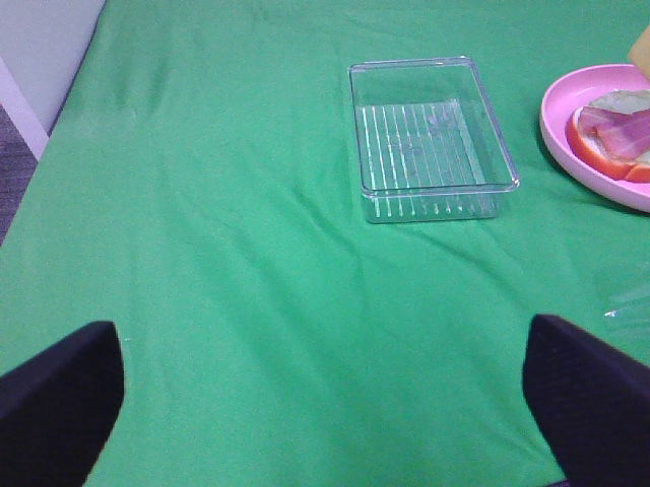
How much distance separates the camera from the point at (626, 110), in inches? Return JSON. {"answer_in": 20.0}
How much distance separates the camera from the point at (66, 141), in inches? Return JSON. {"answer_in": 21.3}
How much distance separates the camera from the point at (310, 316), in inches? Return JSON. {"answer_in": 15.6}
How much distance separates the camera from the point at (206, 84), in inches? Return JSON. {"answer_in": 23.7}
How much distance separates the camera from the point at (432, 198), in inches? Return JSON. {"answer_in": 17.1}
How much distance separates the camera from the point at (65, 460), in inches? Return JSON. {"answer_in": 3.8}
